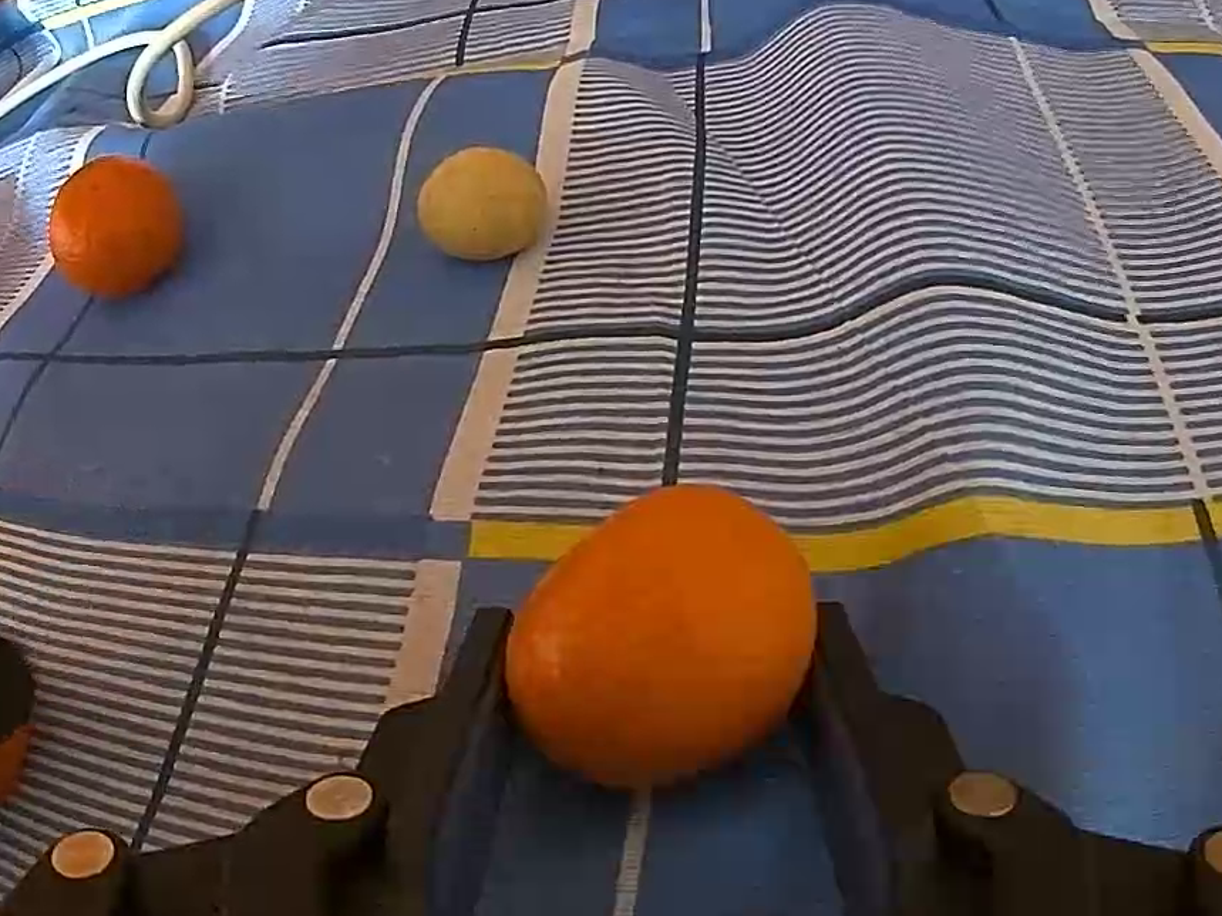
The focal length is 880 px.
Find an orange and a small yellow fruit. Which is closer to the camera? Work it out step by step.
Orange: at (662, 646), depth ≈ 9.4 cm
Small yellow fruit: at (480, 202), depth ≈ 18.5 cm
Compare the depths: 9.4 < 18.5
Closer: orange
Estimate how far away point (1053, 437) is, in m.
0.135
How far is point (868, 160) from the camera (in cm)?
18.8
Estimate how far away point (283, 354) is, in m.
0.184
